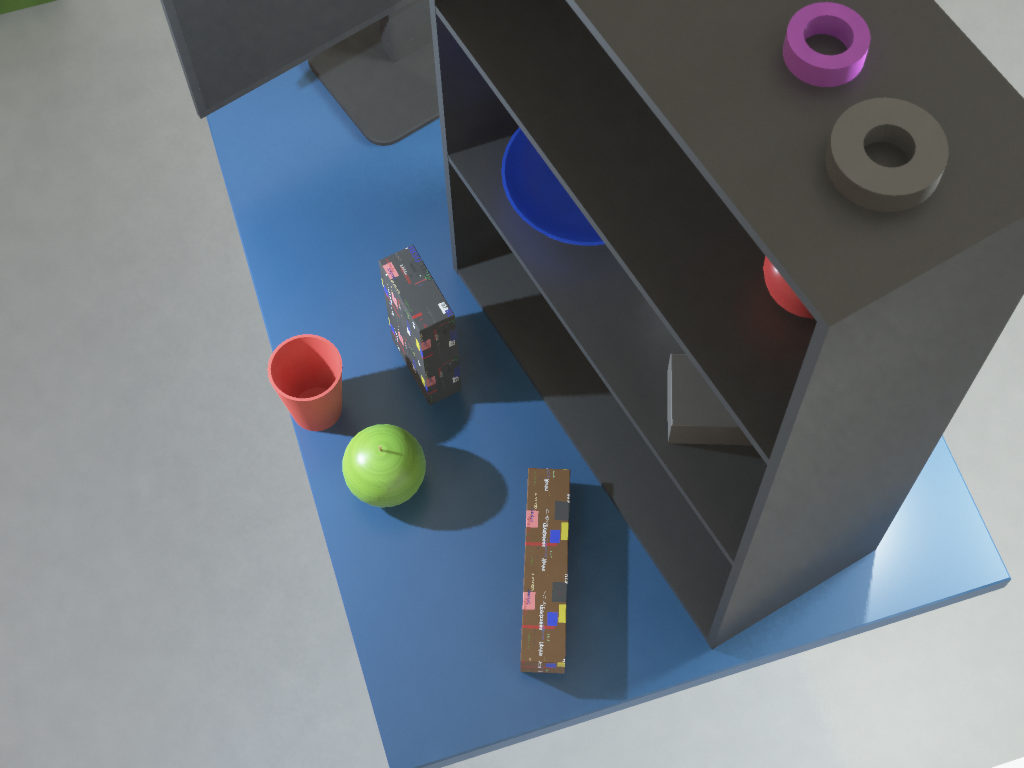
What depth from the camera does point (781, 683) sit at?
246.7 centimetres

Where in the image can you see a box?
(545,571)

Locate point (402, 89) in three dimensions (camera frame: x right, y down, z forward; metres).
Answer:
(-0.127, -0.342, 1.830)

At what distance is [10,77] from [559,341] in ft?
5.688

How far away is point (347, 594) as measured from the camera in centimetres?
157.5

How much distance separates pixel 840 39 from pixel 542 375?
27.59 inches

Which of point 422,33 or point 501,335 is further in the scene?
point 422,33

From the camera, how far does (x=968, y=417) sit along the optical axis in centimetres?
266.1

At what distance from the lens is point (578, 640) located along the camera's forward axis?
1552 mm

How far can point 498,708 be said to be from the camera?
4.997 feet

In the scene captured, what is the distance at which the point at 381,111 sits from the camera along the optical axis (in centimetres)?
181.7

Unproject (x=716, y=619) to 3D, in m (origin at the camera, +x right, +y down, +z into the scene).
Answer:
(0.192, 0.221, 1.477)

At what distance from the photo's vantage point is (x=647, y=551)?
1.585 m

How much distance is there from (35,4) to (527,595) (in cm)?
202.4

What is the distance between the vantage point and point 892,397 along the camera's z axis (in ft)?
3.753

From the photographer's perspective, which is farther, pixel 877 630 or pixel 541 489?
pixel 877 630

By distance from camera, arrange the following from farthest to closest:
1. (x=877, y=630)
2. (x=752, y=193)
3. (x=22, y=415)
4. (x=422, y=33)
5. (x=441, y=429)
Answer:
(x=22, y=415) → (x=877, y=630) → (x=422, y=33) → (x=441, y=429) → (x=752, y=193)

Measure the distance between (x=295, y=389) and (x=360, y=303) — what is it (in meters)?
0.130
